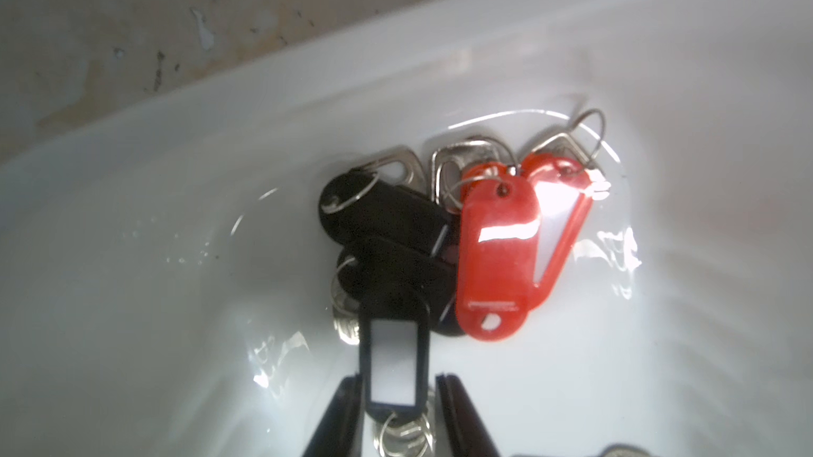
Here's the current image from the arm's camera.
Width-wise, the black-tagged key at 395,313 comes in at 1.9 cm.
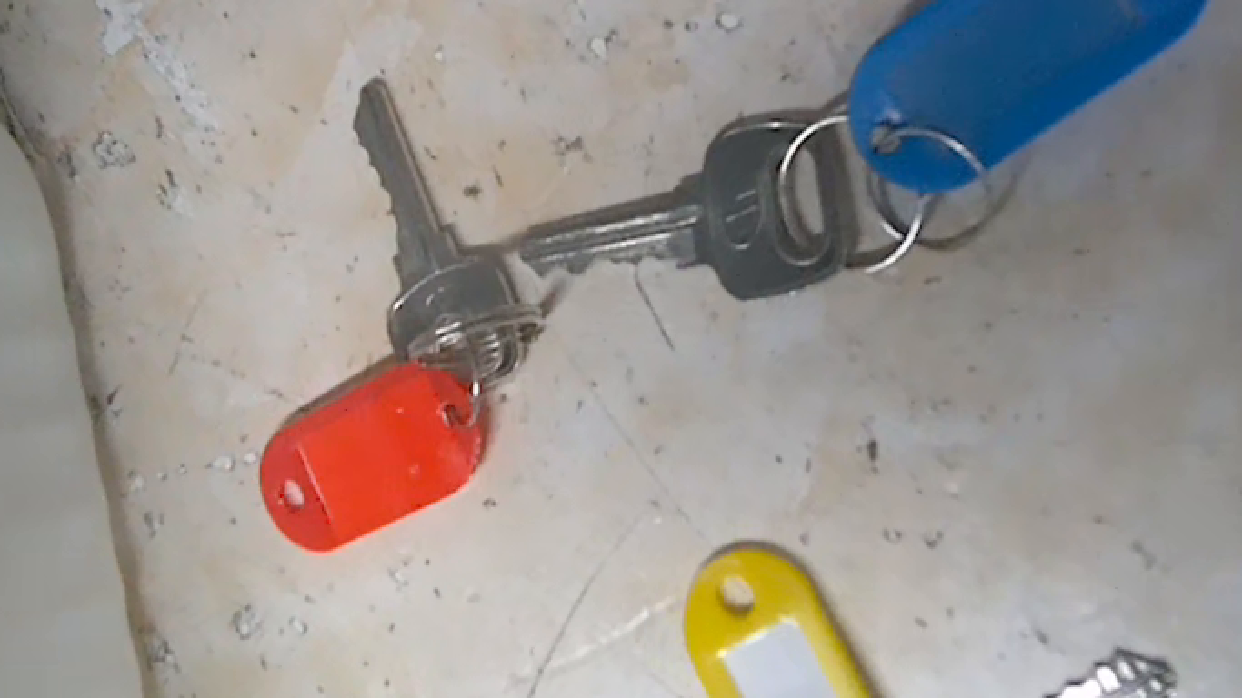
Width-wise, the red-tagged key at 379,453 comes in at 2.3 cm.
